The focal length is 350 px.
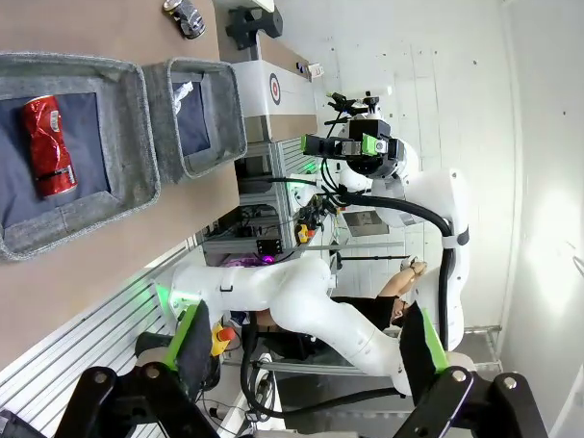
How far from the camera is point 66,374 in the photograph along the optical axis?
515 millimetres

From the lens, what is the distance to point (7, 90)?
306 millimetres

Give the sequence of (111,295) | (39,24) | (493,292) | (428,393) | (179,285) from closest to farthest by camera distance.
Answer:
1. (428,393)
2. (39,24)
3. (111,295)
4. (179,285)
5. (493,292)

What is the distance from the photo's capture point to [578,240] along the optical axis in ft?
5.915

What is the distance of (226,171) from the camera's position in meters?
0.906

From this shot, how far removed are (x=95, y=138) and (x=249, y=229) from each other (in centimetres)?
173.3

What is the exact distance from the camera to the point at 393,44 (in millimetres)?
2876

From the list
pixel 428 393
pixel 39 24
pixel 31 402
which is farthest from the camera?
pixel 31 402

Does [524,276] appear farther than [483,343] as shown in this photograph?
No

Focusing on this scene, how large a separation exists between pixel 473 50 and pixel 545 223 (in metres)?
1.673

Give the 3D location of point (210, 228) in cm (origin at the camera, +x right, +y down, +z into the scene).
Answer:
(-52.2, 6.0, 219.2)

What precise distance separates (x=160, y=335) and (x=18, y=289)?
1.496ft

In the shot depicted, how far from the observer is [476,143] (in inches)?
115.65

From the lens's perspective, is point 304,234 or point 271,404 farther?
point 304,234

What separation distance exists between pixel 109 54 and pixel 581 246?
262.4 cm

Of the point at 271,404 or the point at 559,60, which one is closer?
the point at 271,404

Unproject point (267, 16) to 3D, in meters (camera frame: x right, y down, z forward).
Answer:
(-0.195, -1.669, 2.554)

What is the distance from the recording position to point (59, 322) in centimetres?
39.1

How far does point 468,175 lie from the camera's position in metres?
3.054

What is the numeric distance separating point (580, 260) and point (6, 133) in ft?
9.021

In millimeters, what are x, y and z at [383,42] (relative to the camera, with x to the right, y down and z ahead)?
(850, -1638, 2896)

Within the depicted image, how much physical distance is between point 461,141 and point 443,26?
43.77 inches

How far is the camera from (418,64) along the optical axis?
112.96 inches
